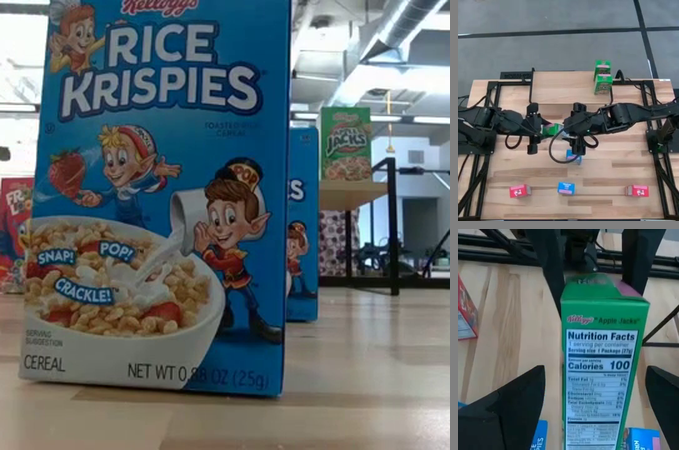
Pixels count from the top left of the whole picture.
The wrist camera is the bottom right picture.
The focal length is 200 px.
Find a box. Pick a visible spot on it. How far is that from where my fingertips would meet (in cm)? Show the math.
Where the fingertips would meet: pixel (597, 374), depth ≈ 10.9 cm
Box: pixel (603, 376), depth ≈ 11.3 cm
Forward = object depth − fingertip depth = 11.3 − 10.9 = 0.4 cm
Right of the fingertips ≈ 0.3 cm
Down from the fingertips ≈ 0.2 cm
Straight-line distance = √(forward² + right² + down²) = √(0.4² + 0.3² + 0.2²) = 0.5 cm
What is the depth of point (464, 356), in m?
0.410
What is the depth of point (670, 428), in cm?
8.3
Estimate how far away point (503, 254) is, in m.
0.530
